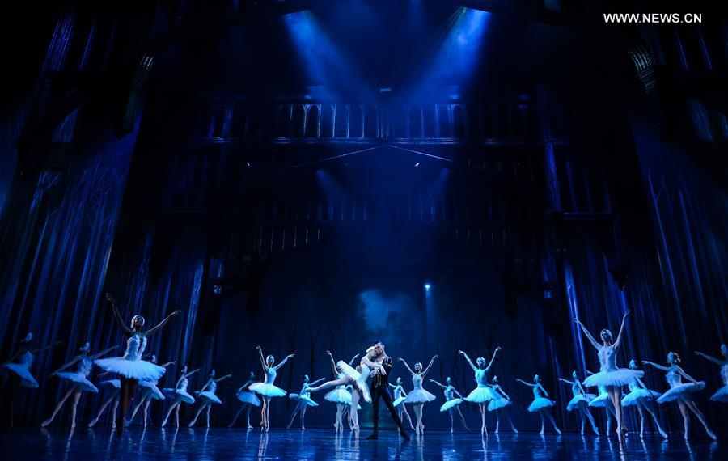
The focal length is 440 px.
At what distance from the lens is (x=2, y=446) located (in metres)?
3.20

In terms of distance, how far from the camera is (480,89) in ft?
46.0

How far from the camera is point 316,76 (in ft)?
46.5

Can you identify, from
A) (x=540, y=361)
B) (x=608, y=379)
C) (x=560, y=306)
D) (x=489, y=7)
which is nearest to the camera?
(x=608, y=379)

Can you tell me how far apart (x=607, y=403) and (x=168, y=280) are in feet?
38.1

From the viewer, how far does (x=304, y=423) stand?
1493cm

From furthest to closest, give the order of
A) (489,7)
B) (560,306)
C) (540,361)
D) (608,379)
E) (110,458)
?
(540,361), (560,306), (489,7), (608,379), (110,458)

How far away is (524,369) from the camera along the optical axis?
15.6 meters

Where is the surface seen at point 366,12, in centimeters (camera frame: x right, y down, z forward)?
(8, -645, 1298)

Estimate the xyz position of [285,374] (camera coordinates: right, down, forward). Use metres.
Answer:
(-2.81, 5.17, 15.79)

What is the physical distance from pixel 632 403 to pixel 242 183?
436 inches

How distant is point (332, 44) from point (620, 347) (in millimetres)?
12038

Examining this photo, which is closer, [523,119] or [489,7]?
[489,7]

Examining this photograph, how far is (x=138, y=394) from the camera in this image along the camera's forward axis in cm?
919

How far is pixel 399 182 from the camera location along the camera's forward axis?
50.8 feet

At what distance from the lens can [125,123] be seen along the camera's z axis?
28.6 feet

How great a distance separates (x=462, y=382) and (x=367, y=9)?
1287 cm

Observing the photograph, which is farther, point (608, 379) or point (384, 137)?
point (384, 137)

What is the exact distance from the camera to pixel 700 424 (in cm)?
838

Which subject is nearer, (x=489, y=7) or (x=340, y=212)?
(x=489, y=7)

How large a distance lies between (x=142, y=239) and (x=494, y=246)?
10991mm

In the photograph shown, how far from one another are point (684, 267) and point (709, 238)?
71cm

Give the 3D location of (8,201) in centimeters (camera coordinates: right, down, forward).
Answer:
(-616, -50, 760)
